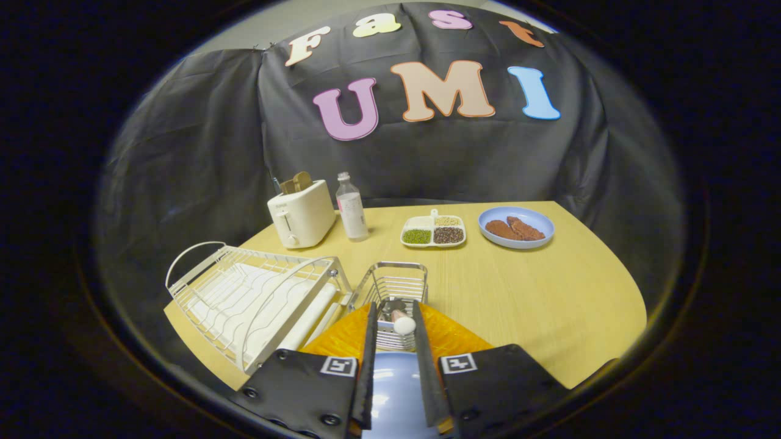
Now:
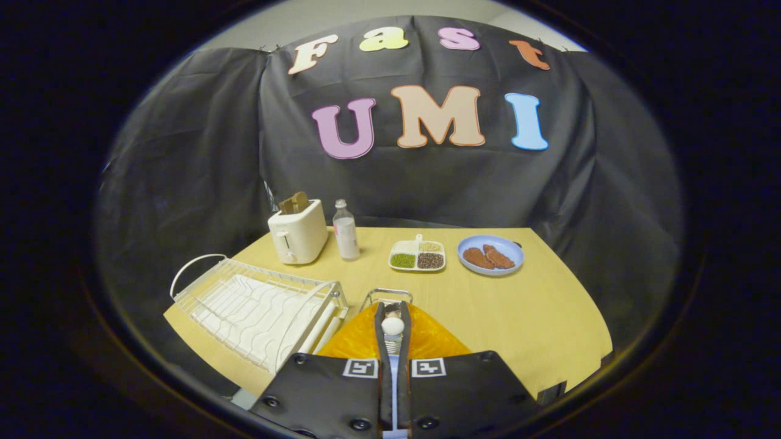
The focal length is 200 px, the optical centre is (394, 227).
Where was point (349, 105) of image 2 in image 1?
[349, 86]
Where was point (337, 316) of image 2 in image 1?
[338, 302]
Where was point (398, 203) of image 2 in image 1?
[410, 181]
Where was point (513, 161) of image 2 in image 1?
[527, 131]
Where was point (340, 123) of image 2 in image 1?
[342, 105]
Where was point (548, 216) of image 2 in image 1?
[570, 189]
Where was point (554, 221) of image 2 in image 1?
[577, 193]
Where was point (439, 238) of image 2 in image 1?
[456, 212]
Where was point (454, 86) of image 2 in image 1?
[454, 60]
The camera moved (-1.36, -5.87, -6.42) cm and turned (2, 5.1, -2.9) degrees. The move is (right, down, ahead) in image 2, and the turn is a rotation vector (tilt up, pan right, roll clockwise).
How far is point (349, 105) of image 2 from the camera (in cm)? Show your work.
Match in image 1: (349, 86)
Lens distortion: too large to triangulate
Estimated depth: about 66.4 cm
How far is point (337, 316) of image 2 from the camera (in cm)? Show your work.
Match in image 1: (338, 302)
Lens distortion: too large to triangulate
Estimated depth: about 36.0 cm
